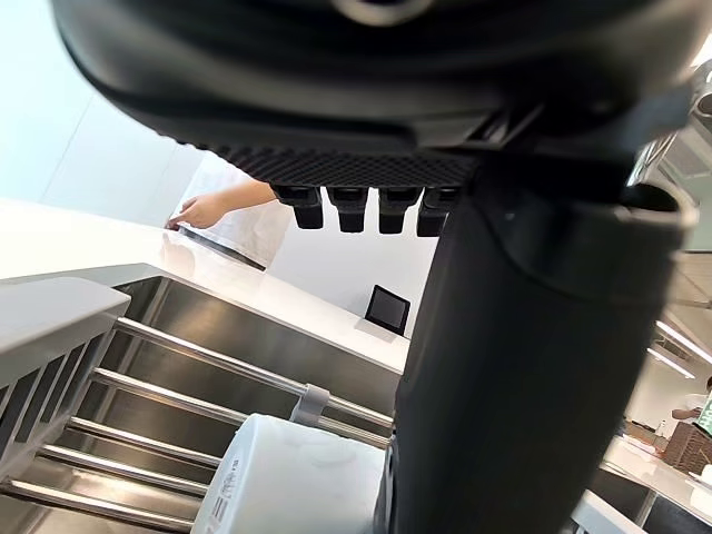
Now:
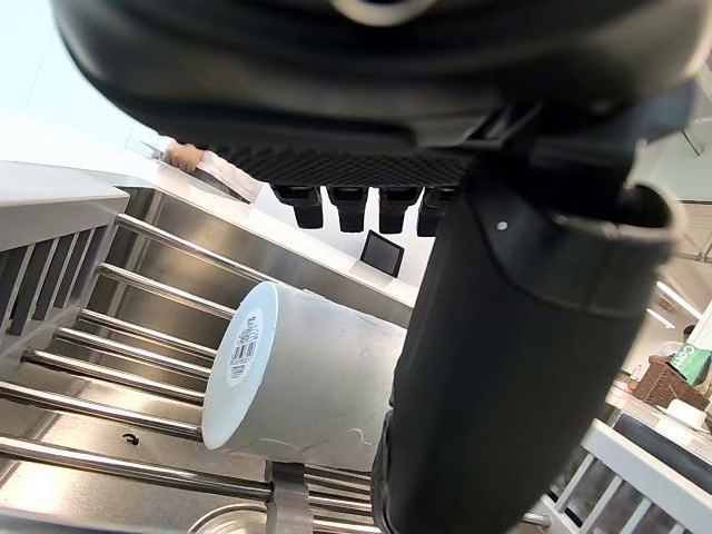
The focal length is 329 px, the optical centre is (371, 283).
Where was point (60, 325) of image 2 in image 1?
[44, 442]
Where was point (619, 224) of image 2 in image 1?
on the gripper
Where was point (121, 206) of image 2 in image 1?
[121, 311]
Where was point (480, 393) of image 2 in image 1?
on the gripper
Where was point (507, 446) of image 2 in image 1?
on the gripper
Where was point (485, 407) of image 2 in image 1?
on the gripper
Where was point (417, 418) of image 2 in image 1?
on the gripper
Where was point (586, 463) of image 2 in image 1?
out of view
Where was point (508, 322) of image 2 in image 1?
on the gripper
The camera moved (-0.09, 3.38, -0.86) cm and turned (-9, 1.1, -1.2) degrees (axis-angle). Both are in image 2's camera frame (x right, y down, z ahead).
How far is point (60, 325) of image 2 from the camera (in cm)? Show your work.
Same point in image 1: (44, 442)
Lens distortion: too large to triangulate
Depth by eye ≈ 21.1 cm
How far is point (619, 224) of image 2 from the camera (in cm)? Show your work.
Same point in image 1: it moves with the camera, so can't triangulate
Depth by eye ≈ 4.6 cm
